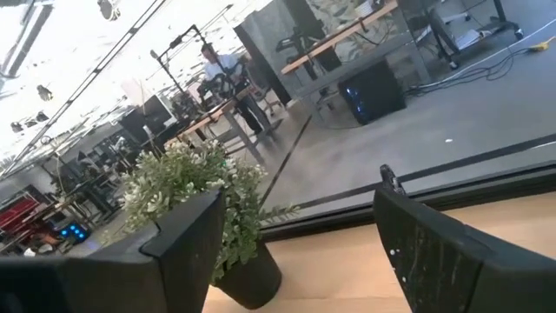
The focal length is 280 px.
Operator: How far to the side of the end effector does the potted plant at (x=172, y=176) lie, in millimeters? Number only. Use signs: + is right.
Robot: -118
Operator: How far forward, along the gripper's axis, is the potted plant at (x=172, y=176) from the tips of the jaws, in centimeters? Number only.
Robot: 16.2
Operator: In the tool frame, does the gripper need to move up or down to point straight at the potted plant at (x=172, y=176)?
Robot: down
